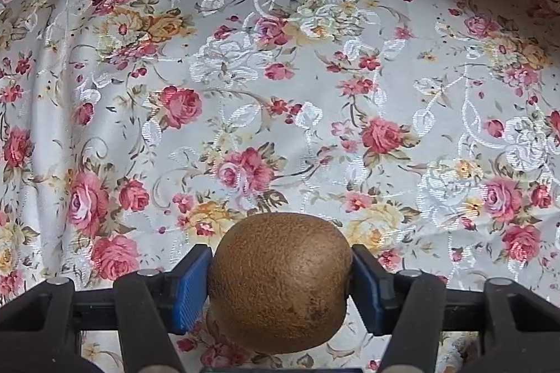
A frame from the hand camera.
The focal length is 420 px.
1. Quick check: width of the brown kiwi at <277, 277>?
Around 4.4cm, I'd say.
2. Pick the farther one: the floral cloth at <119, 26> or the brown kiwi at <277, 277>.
It's the floral cloth.
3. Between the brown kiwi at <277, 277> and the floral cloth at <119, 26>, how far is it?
I'd say 19.1cm.
